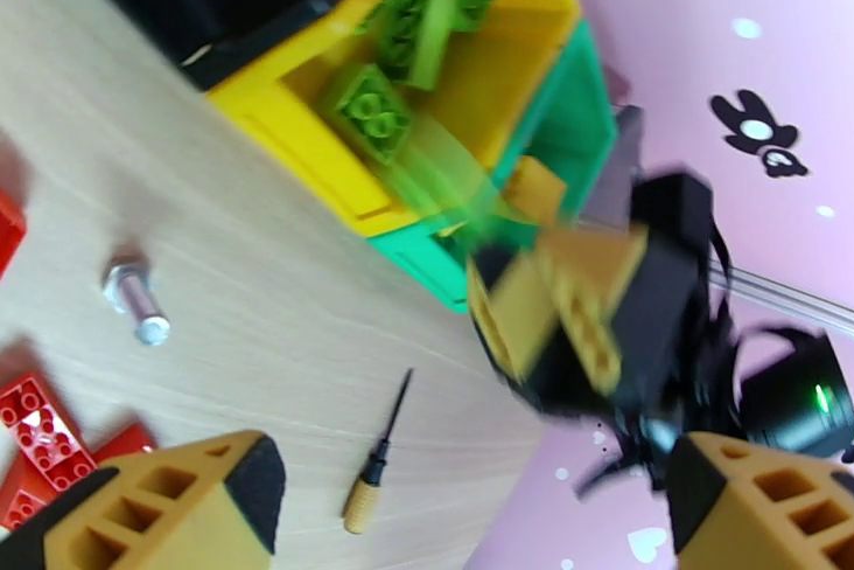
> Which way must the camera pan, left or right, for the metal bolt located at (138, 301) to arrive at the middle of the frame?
Left
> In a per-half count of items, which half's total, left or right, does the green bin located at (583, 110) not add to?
Left
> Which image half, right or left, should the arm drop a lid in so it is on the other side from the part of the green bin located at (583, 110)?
Left
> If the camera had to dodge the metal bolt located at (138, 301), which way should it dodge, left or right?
Right
